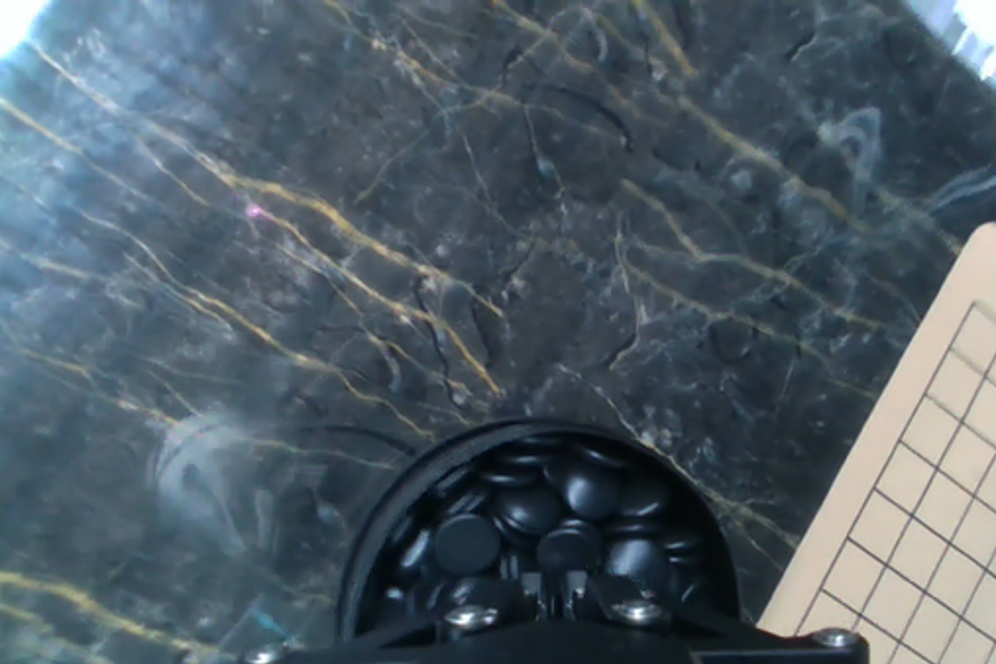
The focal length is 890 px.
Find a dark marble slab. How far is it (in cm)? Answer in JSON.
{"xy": [338, 226], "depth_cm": 30.7}
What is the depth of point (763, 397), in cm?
35.7
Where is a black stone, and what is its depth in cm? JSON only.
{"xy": [466, 547], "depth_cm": 27.7}
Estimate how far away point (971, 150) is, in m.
0.391
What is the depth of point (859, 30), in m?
0.373
